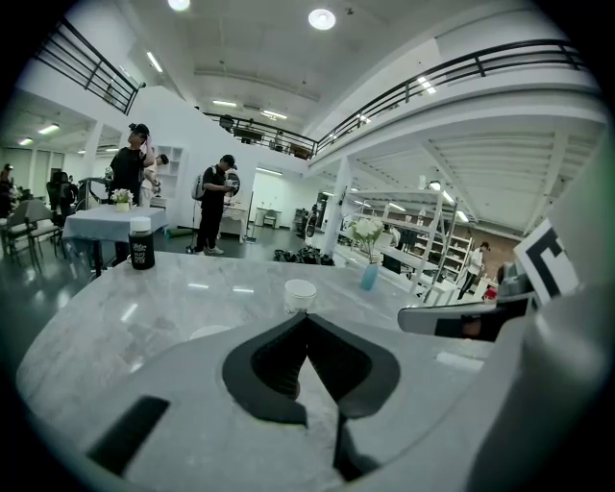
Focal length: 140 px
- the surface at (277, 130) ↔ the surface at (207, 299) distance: 18.4ft
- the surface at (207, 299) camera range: 1.0ft
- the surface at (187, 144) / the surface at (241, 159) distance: 4.2ft
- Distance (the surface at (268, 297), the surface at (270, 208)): 16.6ft
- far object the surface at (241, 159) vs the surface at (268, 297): The surface at (241, 159)
